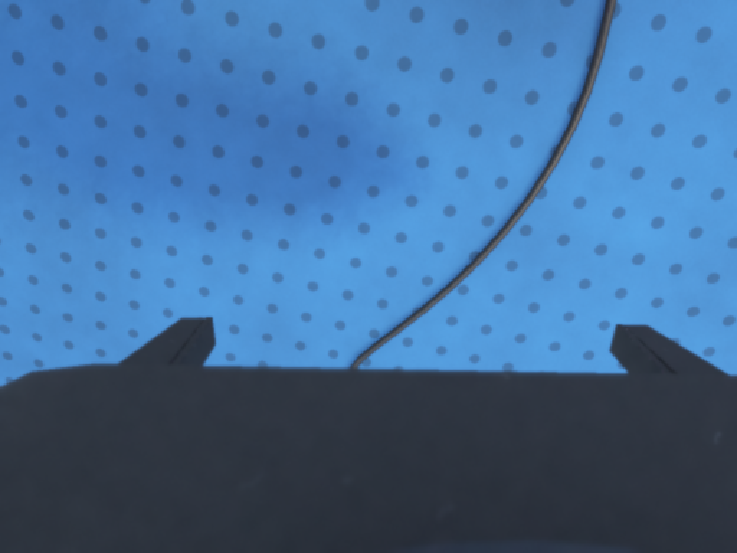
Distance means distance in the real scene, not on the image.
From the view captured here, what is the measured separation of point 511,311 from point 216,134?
0.546 feet

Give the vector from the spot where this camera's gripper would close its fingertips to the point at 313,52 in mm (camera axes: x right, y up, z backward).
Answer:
(-35, 109, -75)

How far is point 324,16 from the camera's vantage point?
0.188 meters

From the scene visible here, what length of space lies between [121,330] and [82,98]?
0.121 m

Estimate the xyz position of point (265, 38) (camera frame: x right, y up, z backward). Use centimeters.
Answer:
(-4.3, 10.0, -19.3)

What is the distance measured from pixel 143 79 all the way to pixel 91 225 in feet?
0.260

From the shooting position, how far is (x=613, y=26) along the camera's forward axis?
18.2 centimetres

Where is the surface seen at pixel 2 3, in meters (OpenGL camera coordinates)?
(-0.156, 0.116, -0.196)

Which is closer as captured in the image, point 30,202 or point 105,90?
point 105,90

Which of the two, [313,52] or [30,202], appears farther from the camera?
[30,202]

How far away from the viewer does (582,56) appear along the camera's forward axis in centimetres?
18.7

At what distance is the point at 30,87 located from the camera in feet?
0.684

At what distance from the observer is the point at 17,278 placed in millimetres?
249

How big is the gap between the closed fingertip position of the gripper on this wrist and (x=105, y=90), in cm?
18.4

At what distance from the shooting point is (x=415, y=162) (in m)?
0.208

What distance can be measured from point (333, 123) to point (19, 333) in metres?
0.218

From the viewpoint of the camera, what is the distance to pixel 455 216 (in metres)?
0.217

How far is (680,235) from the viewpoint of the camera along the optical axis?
0.212 metres

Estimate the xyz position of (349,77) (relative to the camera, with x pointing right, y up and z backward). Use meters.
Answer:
(-0.008, 0.085, -0.197)

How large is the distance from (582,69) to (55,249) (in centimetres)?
26.6

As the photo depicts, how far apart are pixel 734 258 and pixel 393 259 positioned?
159 mm

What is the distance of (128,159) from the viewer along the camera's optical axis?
0.716ft
